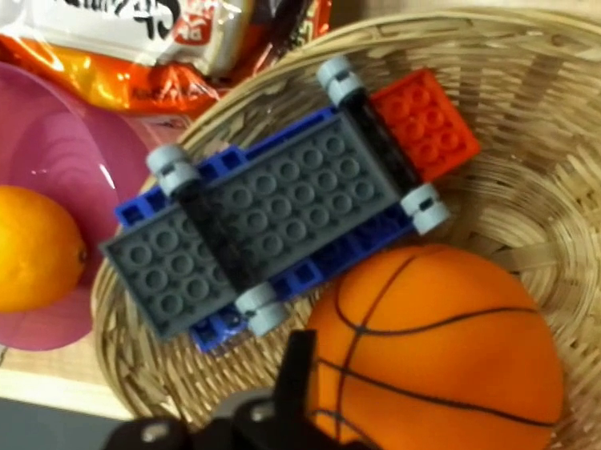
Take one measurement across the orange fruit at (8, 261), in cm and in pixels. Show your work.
Physical size: about 5.4 cm
Endpoints: (8, 186), (8, 313)
Size in pixels = 313 - 186 = 127 px
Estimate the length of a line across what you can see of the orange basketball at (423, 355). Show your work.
Physical size: about 8.2 cm
Endpoints: (317, 302), (557, 422)
Size in pixels = sqrt((557 - 317)^2 + (422 - 302)^2) = 268 px
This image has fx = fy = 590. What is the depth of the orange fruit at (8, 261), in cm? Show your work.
Distance = focal length * physical size / size in pixels = 590 * 5.4 / 127 = 25.1 cm
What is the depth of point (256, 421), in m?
0.11
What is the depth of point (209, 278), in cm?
16.3
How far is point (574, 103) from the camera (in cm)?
18.2
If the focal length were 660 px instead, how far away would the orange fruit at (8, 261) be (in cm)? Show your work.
Distance = focal length * physical size / size in pixels = 660 * 5.4 / 127 = 28.1 cm
